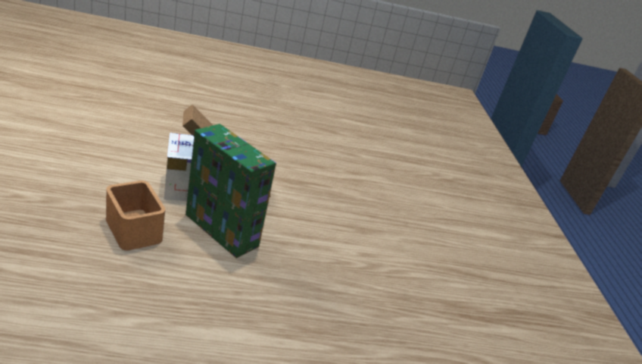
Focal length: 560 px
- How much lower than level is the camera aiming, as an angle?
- Roughly 32°.
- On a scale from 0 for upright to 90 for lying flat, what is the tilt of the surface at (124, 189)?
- Roughly 0°.
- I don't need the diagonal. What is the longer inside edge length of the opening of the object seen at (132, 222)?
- Roughly 62 mm.
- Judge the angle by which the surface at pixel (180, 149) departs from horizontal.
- Roughly 0°.
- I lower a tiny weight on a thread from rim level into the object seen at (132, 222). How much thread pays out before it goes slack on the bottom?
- Roughly 43 mm.
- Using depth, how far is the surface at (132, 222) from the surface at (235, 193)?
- Roughly 121 mm.
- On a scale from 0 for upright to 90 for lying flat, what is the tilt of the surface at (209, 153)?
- Roughly 0°.
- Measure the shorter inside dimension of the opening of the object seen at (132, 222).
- Roughly 44 mm.
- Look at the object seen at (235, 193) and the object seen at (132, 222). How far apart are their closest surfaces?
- Roughly 44 mm.
